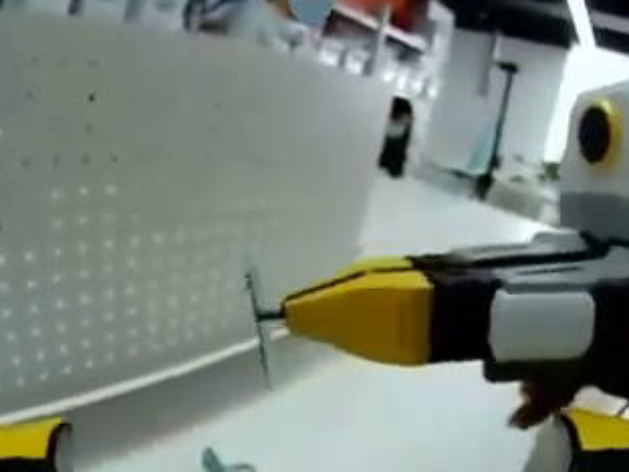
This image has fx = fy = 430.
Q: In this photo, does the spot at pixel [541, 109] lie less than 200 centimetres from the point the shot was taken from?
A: no
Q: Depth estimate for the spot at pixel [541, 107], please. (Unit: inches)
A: 178.1 inches
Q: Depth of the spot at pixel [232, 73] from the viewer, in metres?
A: 0.385 metres
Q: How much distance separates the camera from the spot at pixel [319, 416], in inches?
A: 18.1 inches
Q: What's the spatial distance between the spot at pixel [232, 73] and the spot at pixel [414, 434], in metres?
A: 0.439 metres
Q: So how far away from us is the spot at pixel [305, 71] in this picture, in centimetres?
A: 45.5 centimetres
